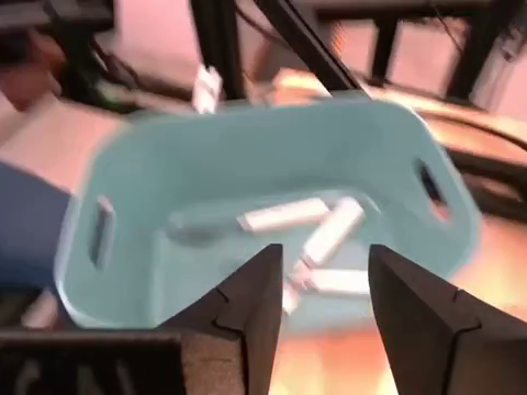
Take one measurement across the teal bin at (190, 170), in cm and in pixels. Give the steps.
True size ≈ 28.0 cm
Edge pixels: (62, 237), (456, 171)
Size in the image = √((456 - 62)² + (237 - 171)²) = 399 px
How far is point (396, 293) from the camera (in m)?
0.083
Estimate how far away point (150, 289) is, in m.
0.325
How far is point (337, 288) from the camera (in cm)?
32.9
